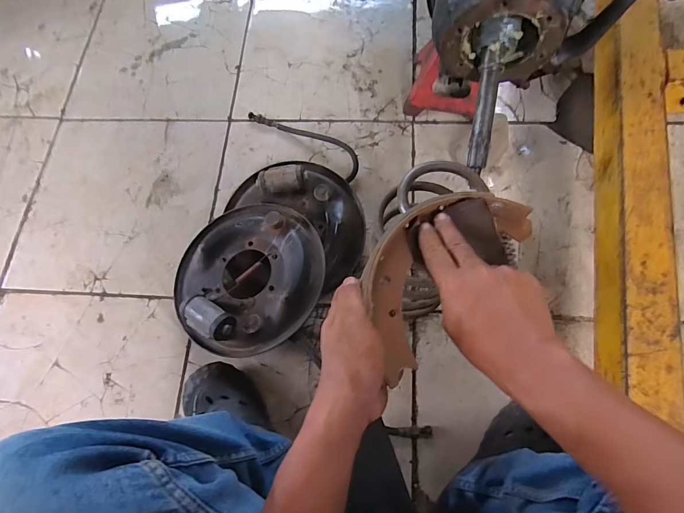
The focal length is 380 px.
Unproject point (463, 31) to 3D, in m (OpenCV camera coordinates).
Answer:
(0.150, -0.276, 0.464)

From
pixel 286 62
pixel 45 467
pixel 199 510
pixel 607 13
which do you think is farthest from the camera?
pixel 286 62

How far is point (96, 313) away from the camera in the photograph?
0.733 metres

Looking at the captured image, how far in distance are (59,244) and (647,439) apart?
0.951 metres

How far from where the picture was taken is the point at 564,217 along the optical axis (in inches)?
28.25

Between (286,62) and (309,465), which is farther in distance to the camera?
(286,62)

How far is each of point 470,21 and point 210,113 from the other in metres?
0.600

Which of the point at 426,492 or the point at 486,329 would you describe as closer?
the point at 486,329

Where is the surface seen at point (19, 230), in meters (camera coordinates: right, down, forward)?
(-0.671, -0.053, 0.787)

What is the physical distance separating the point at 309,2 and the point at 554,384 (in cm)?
99.2

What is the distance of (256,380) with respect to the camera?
0.679 metres

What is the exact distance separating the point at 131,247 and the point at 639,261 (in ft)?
2.854

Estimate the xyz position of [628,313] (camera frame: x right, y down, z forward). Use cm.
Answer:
(38.2, 7.6, 50.3)

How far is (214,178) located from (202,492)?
636mm

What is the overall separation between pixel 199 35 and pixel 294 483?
3.283ft

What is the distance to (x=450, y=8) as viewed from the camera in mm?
452

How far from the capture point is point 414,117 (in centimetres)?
81.1

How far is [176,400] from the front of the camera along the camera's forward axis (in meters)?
0.664

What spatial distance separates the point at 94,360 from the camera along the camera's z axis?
2.278 ft

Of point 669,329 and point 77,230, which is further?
point 77,230

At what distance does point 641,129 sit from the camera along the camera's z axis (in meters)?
0.571

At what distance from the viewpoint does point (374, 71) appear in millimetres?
852

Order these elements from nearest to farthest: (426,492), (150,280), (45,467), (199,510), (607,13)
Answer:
(45,467) → (199,510) → (607,13) → (426,492) → (150,280)
